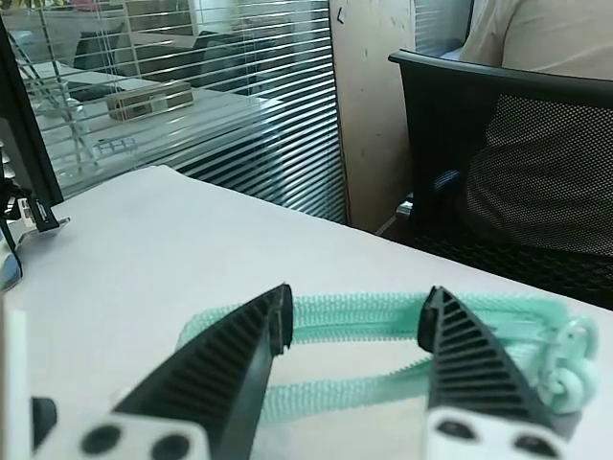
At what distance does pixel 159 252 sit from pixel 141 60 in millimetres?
456

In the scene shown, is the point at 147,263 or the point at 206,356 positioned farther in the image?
the point at 147,263

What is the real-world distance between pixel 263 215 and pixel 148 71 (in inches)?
16.89

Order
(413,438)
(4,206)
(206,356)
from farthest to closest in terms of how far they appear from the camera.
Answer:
(4,206) > (413,438) > (206,356)

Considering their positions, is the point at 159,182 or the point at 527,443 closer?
the point at 527,443

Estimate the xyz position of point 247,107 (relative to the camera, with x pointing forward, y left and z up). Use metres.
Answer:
(1.071, 0.171, 0.304)

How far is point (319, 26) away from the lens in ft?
3.916

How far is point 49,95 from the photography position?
27.45 inches

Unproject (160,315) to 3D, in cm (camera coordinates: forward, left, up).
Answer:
(44.3, 16.0, -8.7)

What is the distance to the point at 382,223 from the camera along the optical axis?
166.4 cm

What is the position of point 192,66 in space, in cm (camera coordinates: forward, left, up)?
(90.9, 26.1, 34.4)

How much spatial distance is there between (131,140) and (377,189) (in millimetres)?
927

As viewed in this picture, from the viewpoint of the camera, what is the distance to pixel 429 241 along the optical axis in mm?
879

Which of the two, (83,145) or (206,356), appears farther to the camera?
(83,145)

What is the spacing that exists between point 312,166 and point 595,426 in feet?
3.636

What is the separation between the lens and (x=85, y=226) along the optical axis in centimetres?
60.5

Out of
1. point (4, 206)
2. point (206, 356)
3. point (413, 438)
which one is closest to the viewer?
point (206, 356)

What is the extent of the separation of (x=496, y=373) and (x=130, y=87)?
868 mm

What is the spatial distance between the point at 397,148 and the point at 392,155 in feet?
0.110

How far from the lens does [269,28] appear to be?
3.453 feet

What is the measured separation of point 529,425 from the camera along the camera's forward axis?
0.078 m

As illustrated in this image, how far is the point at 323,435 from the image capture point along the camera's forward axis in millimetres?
326

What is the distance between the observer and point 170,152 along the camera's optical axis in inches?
36.24
